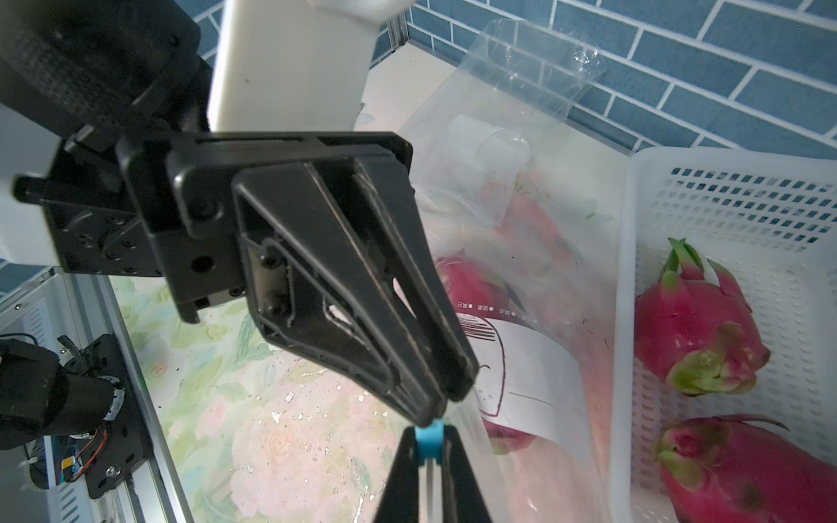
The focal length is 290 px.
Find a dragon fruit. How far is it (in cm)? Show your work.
Pixel: (699, 345)
Endpoints: (670, 386), (732, 275)
Size in the image = √((732 − 670)² + (386 − 275)²) = 127 px
Real size ≈ 11.5 cm
Depth = focal length × real size ÷ size in the image = 290 × 11.5 ÷ 127 = 26.3 cm
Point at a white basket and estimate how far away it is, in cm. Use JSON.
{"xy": [751, 205], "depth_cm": 32.4}
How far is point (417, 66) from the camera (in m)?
0.614
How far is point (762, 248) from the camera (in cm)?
34.4
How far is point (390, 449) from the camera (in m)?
0.326
